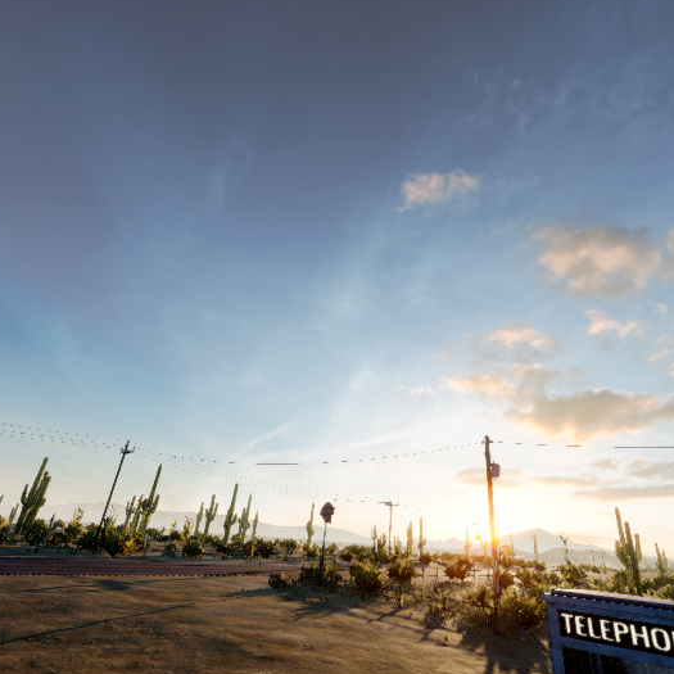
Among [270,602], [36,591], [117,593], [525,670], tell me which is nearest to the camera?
[525,670]

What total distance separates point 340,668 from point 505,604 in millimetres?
10522

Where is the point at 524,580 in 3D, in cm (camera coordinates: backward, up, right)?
(-3994, -2452, 1876)

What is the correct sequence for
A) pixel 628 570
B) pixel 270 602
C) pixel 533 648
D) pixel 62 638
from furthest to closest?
pixel 628 570, pixel 270 602, pixel 533 648, pixel 62 638

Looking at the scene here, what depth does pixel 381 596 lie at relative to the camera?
878 inches

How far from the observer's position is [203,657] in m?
9.96

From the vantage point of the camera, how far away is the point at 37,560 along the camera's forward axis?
2421 cm

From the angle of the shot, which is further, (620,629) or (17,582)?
(17,582)

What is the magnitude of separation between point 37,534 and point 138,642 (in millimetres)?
36425

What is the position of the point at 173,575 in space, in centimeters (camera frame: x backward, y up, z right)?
(-2246, -1313, -880)

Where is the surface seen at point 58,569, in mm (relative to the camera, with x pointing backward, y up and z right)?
(-20674, -11655, -13750)

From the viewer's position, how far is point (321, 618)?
1549 cm

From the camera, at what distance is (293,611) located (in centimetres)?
1627

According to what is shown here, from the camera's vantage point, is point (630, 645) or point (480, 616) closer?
point (630, 645)

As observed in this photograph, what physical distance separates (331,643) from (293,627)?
2.13 m

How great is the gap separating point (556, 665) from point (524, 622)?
1935cm

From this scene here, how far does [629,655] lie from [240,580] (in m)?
25.9

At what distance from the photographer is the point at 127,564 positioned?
26.4m

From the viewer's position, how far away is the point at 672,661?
7.66 ft

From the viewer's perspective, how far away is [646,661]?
2406 millimetres

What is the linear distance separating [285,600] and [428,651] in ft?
28.6

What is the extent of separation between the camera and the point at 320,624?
1455cm
